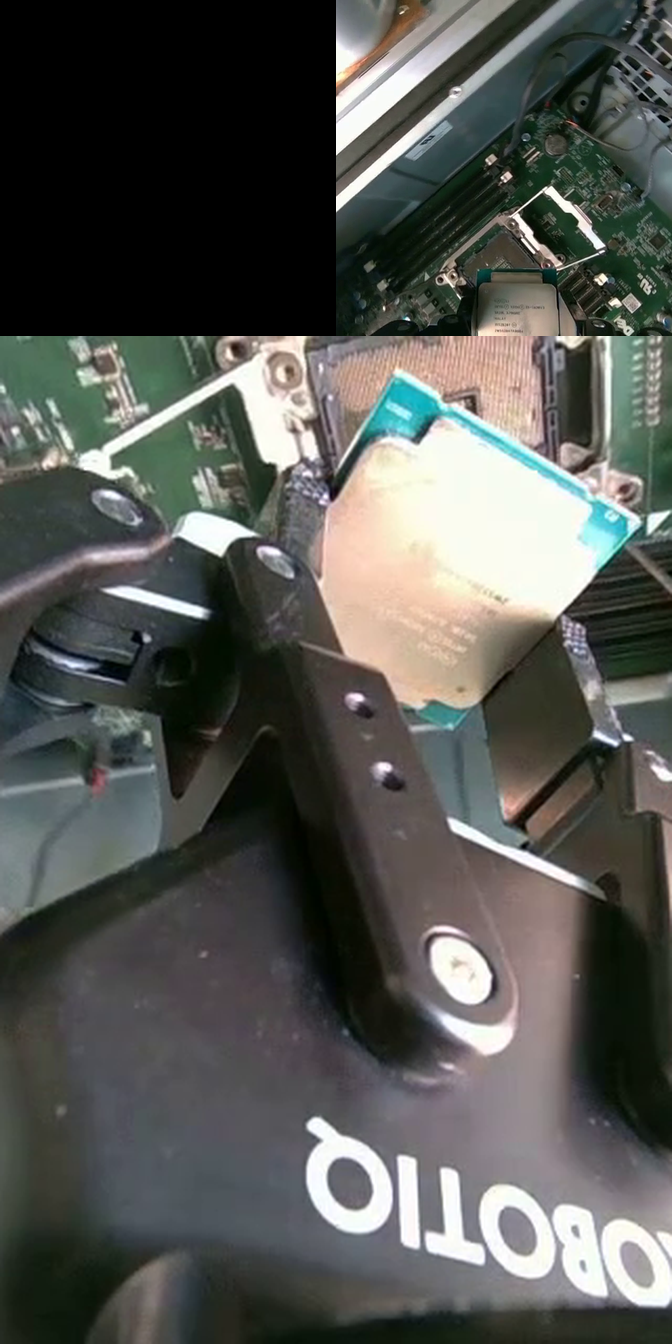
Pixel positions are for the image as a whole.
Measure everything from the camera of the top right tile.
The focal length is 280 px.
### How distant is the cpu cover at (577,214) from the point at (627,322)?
around 10.0cm

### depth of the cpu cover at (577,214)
around 25.1cm

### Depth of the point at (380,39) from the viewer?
around 29.0cm

